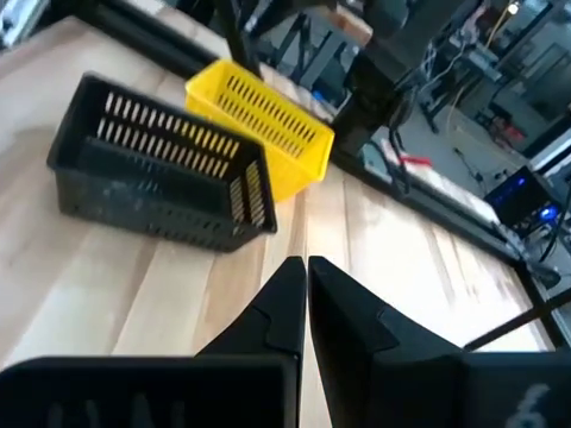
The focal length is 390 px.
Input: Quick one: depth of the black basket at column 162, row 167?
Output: 13.4 inches.
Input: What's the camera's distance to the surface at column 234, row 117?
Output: 18.0 inches.
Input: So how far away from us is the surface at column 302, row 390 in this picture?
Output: 10.8 inches.
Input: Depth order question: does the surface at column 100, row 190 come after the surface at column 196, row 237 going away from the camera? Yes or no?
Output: No.
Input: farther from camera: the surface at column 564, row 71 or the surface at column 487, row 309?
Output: The surface at column 564, row 71.
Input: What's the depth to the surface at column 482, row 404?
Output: 1.5 inches.
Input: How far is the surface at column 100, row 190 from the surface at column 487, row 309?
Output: 18.7 inches.
